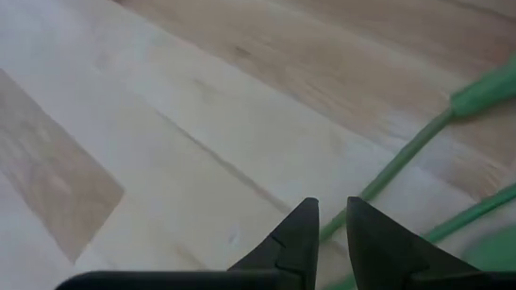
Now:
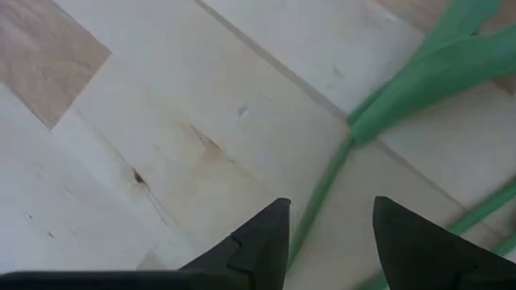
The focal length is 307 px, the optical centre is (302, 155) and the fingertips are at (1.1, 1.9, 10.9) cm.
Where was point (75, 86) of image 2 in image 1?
[97, 223]
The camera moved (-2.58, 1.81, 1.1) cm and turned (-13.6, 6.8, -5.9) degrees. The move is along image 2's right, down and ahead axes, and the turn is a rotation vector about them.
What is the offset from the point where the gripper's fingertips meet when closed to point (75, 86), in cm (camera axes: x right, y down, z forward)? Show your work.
Match in image 1: (97, 223)
Lens distortion: small
Without the rotation = (97, 223) rotated by (13.6, -6.8, 5.9) degrees = (41, 127)
Disparity in y = 127 − 86 = 41 px
Pixels from centre = 127 − 155 = -28 px
Depth = (focal length × move down − pixels from centre × move ahead) ÷ disparity = (307 × 1.81 − (-28) × 1.1) ÷ 41 = (555.67 − (-30.8)) ÷ 41 = 586.47 ÷ 41 = 14.3 cm
Right of the camera = (x − centre x) × depth ÷ focal length = (75 − 302) × 14.3 ÷ 307 = -10.6 cm
Down from the camera = (y − centre y) × depth ÷ focal length = (86 − 155) × 14.3 ÷ 307 = -3.2 cm
From the fingertips = (right, down, depth) − fingertips = (-10.6, -3.2, 14.3) − (1.1, 1.9, 10.9) = (-11.7, -5.1, 3.4) cm
Between the fingers? no
